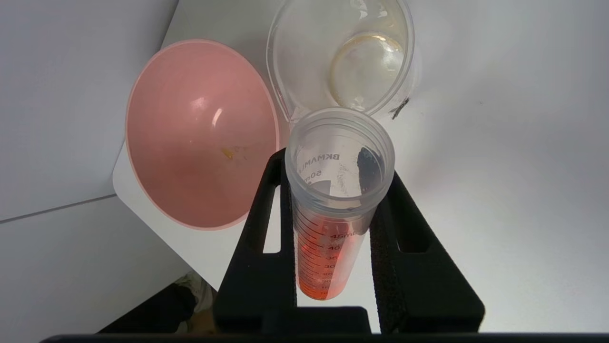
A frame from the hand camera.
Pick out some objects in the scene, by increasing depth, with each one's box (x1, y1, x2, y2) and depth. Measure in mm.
- clear plastic beaker: [266, 0, 415, 124]; 260 mm
- pink bowl: [126, 40, 279, 230]; 312 mm

